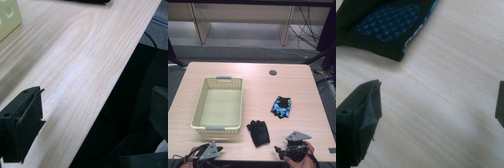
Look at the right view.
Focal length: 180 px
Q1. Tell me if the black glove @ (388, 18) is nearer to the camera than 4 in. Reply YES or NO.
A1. NO

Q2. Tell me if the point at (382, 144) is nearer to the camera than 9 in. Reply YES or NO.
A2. YES

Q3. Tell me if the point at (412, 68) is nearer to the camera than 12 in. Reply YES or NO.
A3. YES

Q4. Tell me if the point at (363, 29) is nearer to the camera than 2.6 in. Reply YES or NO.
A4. NO

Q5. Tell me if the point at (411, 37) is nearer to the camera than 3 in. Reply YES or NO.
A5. NO

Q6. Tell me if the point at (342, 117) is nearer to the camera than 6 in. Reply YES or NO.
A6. YES

